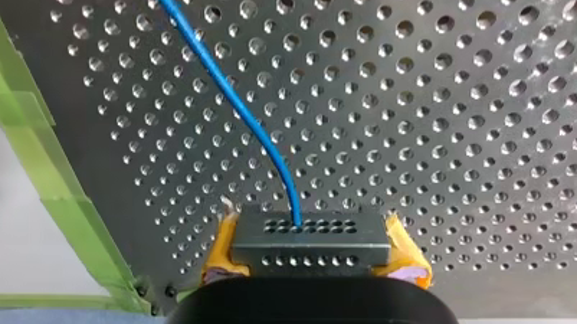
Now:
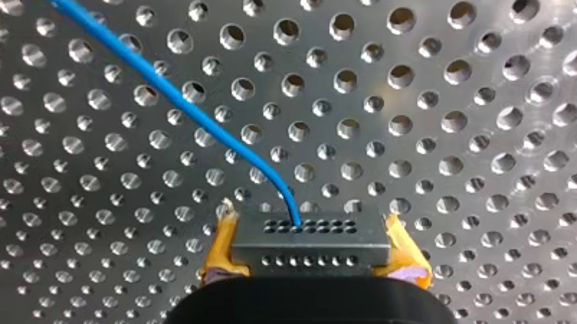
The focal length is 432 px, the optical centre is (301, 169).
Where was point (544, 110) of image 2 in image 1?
[555, 8]
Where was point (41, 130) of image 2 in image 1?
[165, 43]
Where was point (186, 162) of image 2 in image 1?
[275, 65]
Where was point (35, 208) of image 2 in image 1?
[155, 109]
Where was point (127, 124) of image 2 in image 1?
[232, 35]
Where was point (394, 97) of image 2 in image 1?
[440, 2]
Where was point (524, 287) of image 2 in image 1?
[538, 160]
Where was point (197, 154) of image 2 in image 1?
[284, 58]
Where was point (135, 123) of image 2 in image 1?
[238, 34]
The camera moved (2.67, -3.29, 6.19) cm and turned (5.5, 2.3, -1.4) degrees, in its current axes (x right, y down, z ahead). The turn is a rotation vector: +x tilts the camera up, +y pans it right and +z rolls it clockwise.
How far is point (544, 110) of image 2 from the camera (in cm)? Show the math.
Same point in image 1: (555, 8)
Lens distortion: small
With the camera's turn undone = (555, 8) rotated by (-5.5, -2.3, 1.4) degrees = (528, 62)
Parallax in y = 62 - 110 = -48 px
Pixels from centre = 62 - 169 = -107 px
Depth = (focal length · move down - pixels from centre · move ahead) / parallax = (432 · (-3.29) - (-107) · 6.19) / (-48) = (-1421.28 - (-662.33)) / (-48) = -758.95 / (-48) = 15.8 cm
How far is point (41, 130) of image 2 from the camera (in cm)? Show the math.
Same point in image 1: (165, 43)
Lens distortion: small
With the camera's turn undone = (165, 43) rotated by (-5.5, -2.3, 1.4) degrees = (152, 82)
Parallax in x = 152 - 41 = 111 px
Pixels from centre = 152 - 301 = -149 px
Depth = (focal length · move right - pixels from centre · move ahead) / parallax = (432 · 2.67 - (-149) · 6.19) / 111 = (1153.44 - (-922.31)) / 111 = 2075.75 / 111 = 18.7 cm
